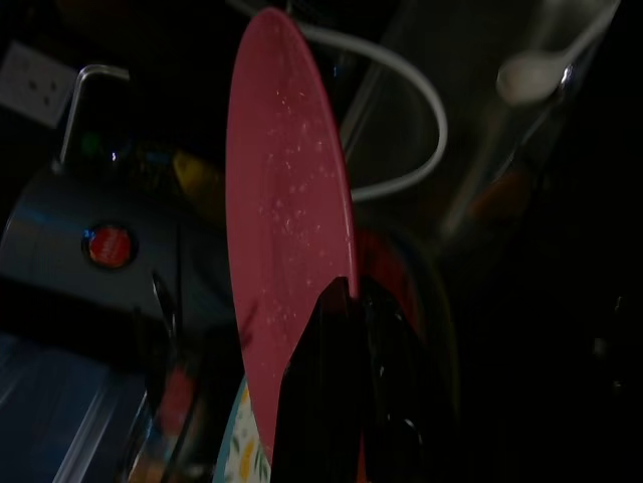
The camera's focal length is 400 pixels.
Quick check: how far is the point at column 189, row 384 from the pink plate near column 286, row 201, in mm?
roughly 213 mm

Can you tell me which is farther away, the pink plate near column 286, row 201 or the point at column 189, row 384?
the point at column 189, row 384

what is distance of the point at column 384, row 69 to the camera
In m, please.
roughly 0.539 m

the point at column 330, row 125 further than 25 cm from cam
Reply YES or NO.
NO

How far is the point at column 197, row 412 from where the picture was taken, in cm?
roughly 31.7 cm

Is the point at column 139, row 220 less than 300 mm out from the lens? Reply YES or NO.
NO

